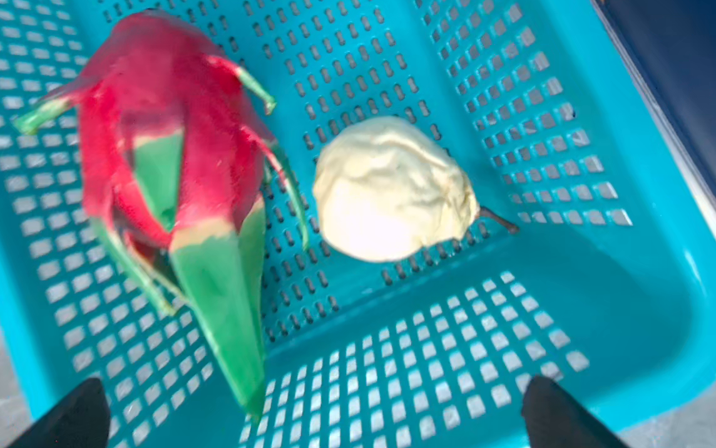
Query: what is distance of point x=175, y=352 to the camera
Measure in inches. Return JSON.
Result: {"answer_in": 9.6}
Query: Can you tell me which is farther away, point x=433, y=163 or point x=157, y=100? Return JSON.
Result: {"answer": "point x=433, y=163"}
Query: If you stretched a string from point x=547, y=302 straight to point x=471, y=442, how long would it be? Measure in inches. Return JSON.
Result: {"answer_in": 2.9}
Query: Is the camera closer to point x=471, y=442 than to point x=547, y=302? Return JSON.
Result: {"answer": true}
